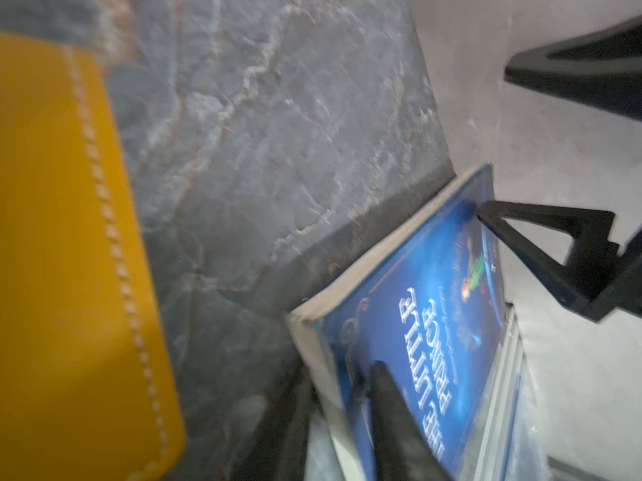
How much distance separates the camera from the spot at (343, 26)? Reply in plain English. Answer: The z-distance from the camera to the spot at (343, 26) is 122 mm.
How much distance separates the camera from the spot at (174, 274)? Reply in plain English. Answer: The z-distance from the camera to the spot at (174, 274) is 74 mm.
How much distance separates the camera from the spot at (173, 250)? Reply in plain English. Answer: The z-distance from the camera to the spot at (173, 250) is 74 mm.
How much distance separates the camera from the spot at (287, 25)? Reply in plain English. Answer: The z-distance from the camera to the spot at (287, 25) is 101 mm.
